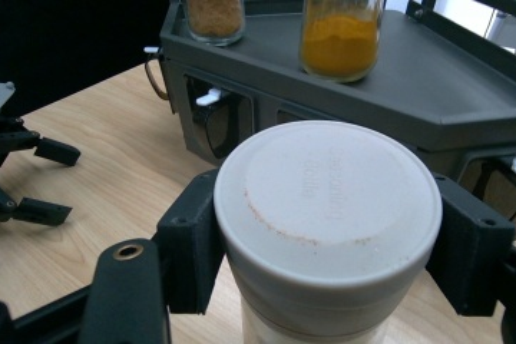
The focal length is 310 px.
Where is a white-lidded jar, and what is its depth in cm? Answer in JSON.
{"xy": [327, 197], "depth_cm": 7.6}
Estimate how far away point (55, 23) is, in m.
1.05
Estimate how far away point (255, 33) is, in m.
0.34
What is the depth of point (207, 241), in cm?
7.6
